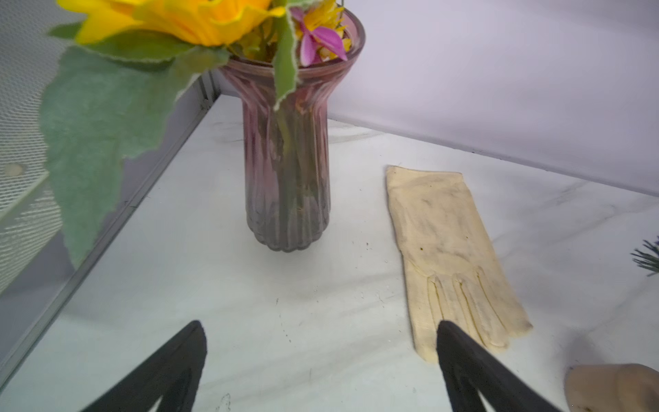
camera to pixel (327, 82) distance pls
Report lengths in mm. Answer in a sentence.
From where the picture was taken, pixel (327, 82) is about 125 millimeters away.
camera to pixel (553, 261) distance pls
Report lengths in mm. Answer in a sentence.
From where the picture was taken, pixel (553, 261) is about 324 millimeters away.
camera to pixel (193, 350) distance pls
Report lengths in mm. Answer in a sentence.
From where the picture was taken, pixel (193, 350) is about 87 millimeters away.
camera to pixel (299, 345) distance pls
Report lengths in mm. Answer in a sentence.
From where the picture was taken, pixel (299, 345) is about 236 millimeters away.
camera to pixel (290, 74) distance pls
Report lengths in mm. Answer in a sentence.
From where the picture was taken, pixel (290, 74) is about 72 millimeters away.
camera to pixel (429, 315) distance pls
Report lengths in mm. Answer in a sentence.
From where the picture was taken, pixel (429, 315) is about 258 millimeters away.
